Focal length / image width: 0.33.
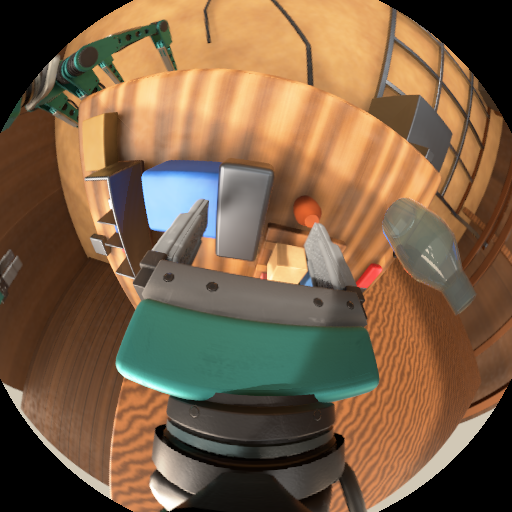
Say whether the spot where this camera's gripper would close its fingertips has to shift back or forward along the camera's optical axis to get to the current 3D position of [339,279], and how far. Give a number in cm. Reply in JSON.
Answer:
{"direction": "back", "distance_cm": 5.5}

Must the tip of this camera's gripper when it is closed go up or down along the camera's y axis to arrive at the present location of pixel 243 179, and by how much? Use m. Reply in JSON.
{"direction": "up", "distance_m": 0.036}

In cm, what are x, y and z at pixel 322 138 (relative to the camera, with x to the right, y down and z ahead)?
(8.4, -14.9, 16.9)

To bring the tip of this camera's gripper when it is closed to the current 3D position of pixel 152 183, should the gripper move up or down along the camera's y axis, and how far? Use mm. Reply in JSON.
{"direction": "up", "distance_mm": 48}

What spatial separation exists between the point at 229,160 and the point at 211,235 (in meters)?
0.088

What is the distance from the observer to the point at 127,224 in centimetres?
19.3

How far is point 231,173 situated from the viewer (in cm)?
13.3

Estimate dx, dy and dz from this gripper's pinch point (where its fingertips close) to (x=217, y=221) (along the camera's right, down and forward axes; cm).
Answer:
(-4.2, -0.5, 1.6)

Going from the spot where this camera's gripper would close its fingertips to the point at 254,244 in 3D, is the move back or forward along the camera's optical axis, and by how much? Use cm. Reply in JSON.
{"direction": "forward", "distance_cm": 3.2}

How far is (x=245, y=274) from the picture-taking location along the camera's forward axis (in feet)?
1.105

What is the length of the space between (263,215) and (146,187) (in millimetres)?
133

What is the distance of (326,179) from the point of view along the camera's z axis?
0.206 meters

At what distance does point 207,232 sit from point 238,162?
0.088 metres

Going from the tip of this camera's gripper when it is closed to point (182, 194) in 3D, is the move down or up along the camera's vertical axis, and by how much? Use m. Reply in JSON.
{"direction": "up", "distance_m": 0.035}

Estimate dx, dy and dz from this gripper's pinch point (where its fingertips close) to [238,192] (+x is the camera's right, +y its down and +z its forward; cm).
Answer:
(-1.9, -2.7, -0.6)

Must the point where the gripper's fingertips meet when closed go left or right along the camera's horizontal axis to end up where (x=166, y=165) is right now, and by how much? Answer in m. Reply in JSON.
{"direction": "left", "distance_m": 0.109}

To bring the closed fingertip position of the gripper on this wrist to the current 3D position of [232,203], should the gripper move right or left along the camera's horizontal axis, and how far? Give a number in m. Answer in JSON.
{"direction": "left", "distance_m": 0.026}

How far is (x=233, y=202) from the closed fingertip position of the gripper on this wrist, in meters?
0.032

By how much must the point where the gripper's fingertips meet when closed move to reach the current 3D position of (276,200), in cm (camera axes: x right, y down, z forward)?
(2.5, -5.0, 8.2)

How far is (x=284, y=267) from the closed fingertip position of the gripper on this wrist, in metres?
0.092
